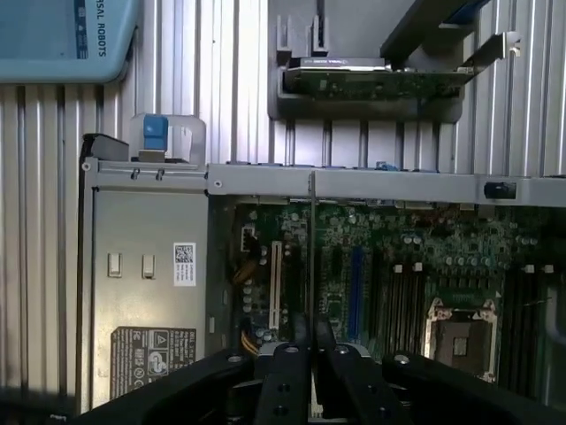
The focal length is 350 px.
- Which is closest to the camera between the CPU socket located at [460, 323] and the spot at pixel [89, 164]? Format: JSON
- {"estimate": "spot at pixel [89, 164]"}
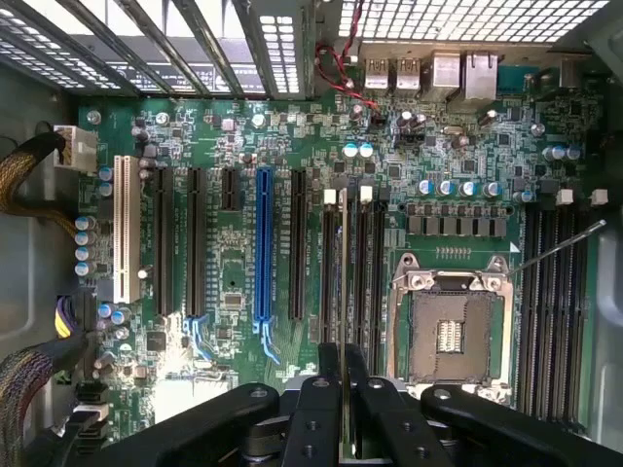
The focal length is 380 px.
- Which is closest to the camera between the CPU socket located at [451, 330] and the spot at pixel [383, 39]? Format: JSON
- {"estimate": "spot at pixel [383, 39]"}
